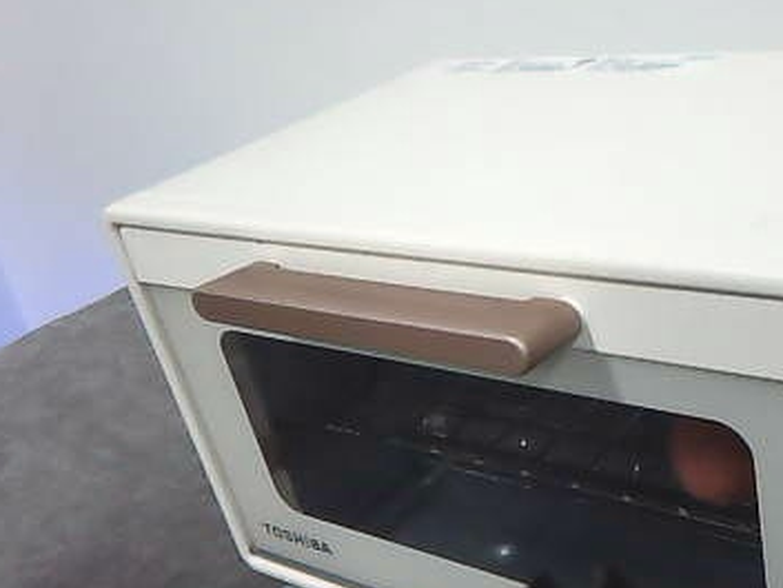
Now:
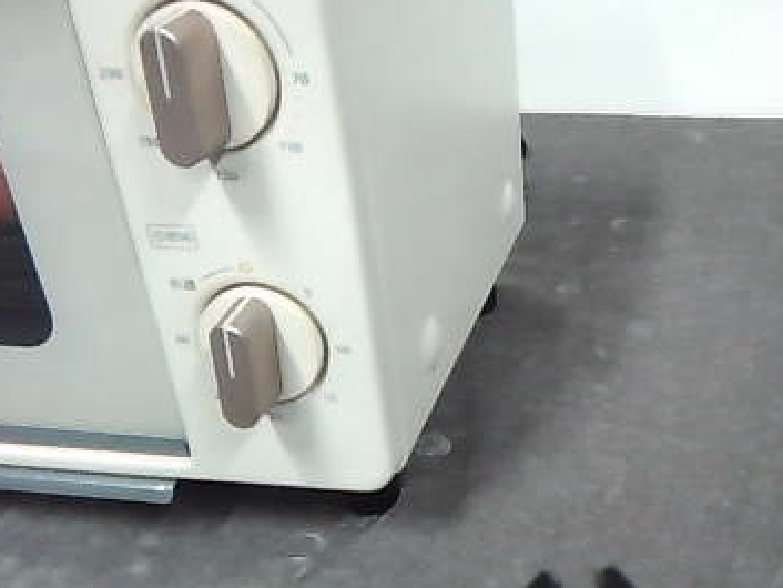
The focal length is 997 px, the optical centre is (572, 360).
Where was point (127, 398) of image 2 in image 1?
out of view
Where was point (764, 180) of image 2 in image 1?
out of view
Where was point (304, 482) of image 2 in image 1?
out of view
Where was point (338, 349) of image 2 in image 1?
out of view
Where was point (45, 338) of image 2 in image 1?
out of view
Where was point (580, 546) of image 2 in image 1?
out of view
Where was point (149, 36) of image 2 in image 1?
out of view
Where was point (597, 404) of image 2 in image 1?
out of view
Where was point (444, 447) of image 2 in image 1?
out of view
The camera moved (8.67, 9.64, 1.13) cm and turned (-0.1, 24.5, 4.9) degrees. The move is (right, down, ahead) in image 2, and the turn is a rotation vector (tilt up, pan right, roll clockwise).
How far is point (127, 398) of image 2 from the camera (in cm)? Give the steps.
In image 1: out of view, so can't triangulate
Estimated depth ≈ 30.2 cm
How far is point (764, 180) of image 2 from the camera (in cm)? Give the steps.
In image 1: out of view, so can't triangulate
Estimated depth ≈ 59.4 cm
